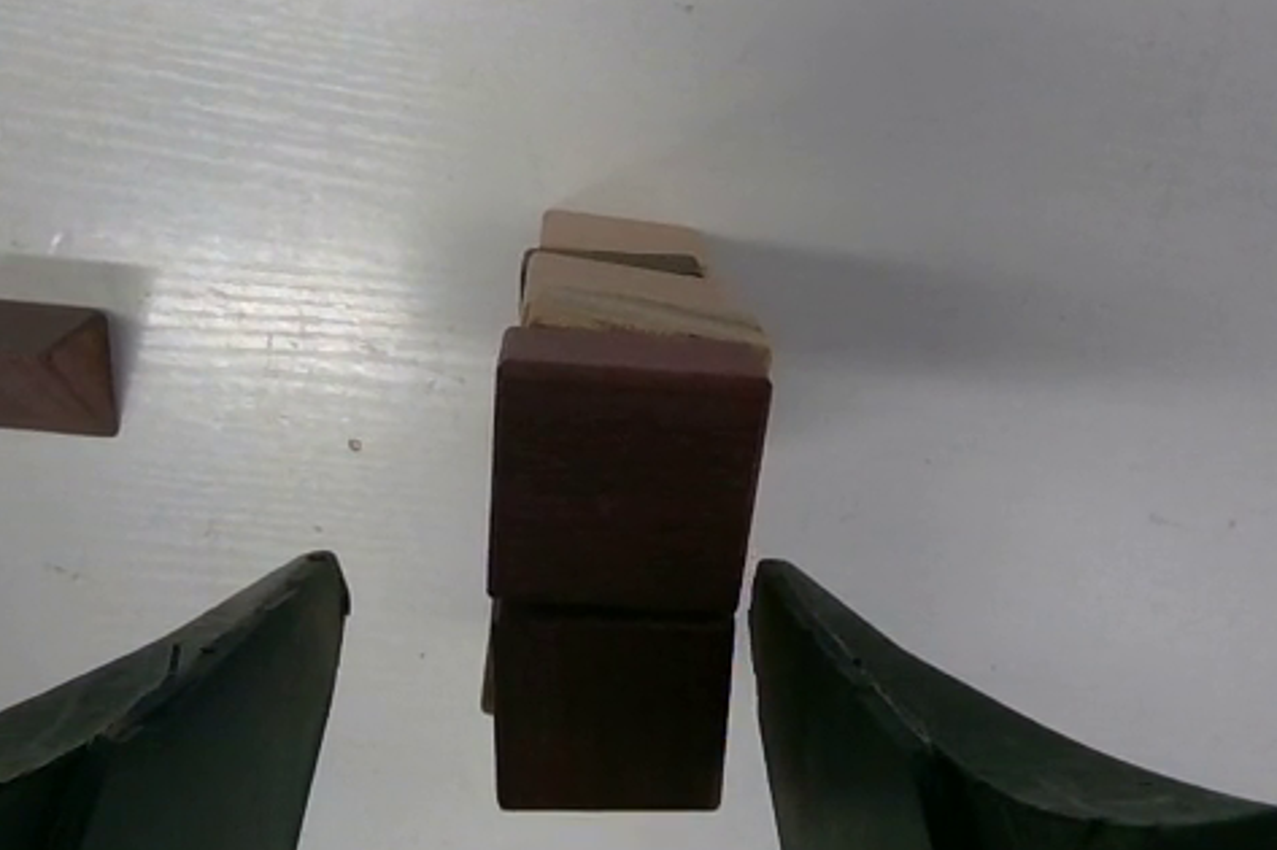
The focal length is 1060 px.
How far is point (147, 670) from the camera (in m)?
0.10
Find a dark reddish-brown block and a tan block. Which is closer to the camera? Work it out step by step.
Dark reddish-brown block: pixel (28, 365), depth ≈ 19.5 cm
Tan block: pixel (568, 290), depth ≈ 13.8 cm
Compare the depths: 13.8 < 19.5
Closer: tan block
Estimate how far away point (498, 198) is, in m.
0.21
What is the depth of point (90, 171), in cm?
20.5
